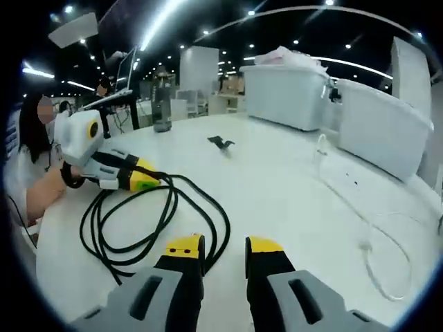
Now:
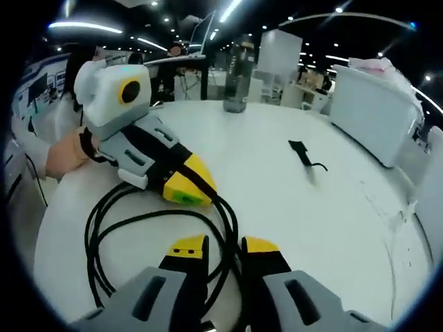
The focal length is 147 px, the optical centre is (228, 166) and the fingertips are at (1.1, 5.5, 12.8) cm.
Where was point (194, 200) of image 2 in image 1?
[148, 184]
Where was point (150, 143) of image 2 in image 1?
[112, 159]
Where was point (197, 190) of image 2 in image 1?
[149, 177]
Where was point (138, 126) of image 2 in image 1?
[100, 151]
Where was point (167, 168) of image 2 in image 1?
[127, 170]
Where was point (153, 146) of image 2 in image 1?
[114, 160]
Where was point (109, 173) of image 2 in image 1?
[83, 196]
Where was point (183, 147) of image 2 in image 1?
[132, 156]
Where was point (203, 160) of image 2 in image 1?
[146, 159]
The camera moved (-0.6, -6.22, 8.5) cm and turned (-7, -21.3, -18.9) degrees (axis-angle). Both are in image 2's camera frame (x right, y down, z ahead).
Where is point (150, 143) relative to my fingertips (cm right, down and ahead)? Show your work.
Same point in image 1: (112, 159)
Lens distortion: too large to triangulate
Estimated depth ~ 14.6 cm
Right of the camera ~ -8.8 cm
Down from the camera ~ -2.6 cm
Offset = (right, down, depth) - fingertips = (-8.8, -2.6, 14.6) - (1.1, 5.5, 12.8) = (-9.9, -8.1, 1.8) cm
Between the fingers? no
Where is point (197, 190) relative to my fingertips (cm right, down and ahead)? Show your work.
Same point in image 1: (149, 177)
Lens distortion: too large to triangulate
Estimated depth ~ 13.6 cm
Right of the camera ~ -3.0 cm
Down from the camera ~ 2.3 cm
Offset = (right, down, depth) - fingertips = (-3.0, 2.3, 13.6) - (1.1, 5.5, 12.8) = (-4.1, -3.2, 0.8) cm
Between the fingers? no
